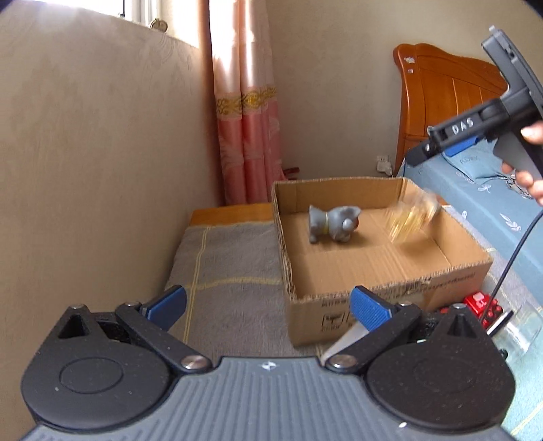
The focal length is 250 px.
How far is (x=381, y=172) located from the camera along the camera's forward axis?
55.56 inches

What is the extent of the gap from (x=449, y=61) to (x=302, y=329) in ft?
5.352

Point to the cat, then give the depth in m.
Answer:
[334, 221], 0.335 m

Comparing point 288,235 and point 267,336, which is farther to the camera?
point 288,235

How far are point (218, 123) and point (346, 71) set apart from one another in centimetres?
89.5

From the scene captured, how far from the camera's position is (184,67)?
1.440 ft

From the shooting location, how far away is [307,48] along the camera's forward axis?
3.451ft

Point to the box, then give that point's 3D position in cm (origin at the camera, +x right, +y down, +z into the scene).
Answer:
(390, 291), at (11.0, 5.8, 20.5)

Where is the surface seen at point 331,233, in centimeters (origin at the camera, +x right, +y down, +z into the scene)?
(8.7, 0.8, 34.4)

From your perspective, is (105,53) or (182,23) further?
(182,23)

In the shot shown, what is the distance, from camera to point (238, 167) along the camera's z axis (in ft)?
2.338

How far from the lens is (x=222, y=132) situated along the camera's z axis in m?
0.664

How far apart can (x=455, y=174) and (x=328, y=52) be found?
0.875 m

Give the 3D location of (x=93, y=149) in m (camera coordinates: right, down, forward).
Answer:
(-0.165, -0.074, 0.189)

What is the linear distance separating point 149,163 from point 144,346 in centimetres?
30.6

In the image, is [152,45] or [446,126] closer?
[446,126]

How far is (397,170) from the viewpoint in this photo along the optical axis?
50.79 inches

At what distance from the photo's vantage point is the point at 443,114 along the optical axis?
3.423 feet

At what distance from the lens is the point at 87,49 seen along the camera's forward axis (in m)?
0.146
